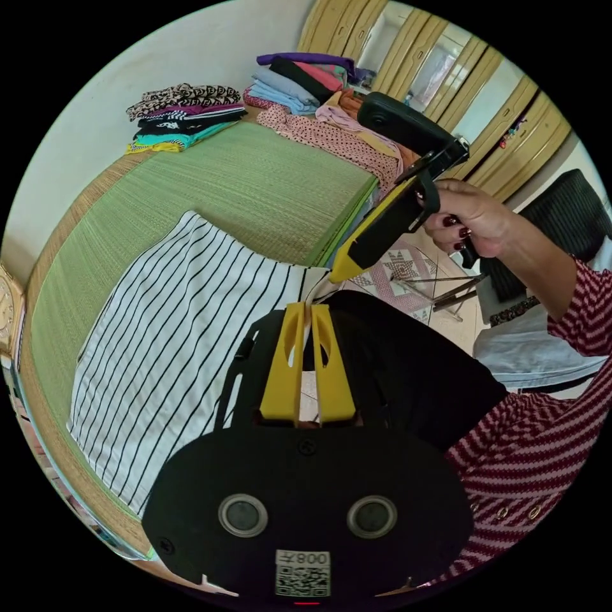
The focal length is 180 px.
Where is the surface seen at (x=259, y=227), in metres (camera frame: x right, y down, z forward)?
(-0.097, -0.162, 0.320)

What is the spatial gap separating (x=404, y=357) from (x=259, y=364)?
19.3 centimetres

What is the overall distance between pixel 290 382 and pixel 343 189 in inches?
19.42

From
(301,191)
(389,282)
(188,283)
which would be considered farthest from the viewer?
(389,282)

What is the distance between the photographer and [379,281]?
1027mm

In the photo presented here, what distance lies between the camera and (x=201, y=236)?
0.890ft

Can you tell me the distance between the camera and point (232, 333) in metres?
0.224

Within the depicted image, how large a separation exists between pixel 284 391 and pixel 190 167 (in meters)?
0.623

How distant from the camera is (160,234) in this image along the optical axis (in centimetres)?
27.7

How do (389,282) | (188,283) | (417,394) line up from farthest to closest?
(389,282)
(188,283)
(417,394)

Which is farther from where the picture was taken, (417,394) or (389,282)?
(389,282)

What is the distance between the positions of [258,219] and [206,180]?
0.723ft

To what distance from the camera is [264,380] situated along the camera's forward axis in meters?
0.073

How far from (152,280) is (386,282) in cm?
109.9

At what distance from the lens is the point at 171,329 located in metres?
0.217

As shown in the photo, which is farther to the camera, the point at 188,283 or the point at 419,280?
the point at 419,280

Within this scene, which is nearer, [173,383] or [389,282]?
[173,383]

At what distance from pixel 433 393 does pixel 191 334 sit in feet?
1.080

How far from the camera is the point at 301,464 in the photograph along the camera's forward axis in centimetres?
4.2

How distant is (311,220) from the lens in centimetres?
34.8

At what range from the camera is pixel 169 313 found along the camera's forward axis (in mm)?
223

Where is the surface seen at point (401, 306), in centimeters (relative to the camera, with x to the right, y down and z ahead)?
(57.1, -2.6, 101.5)

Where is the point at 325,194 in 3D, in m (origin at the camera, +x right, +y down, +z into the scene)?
(0.040, -0.285, 0.384)
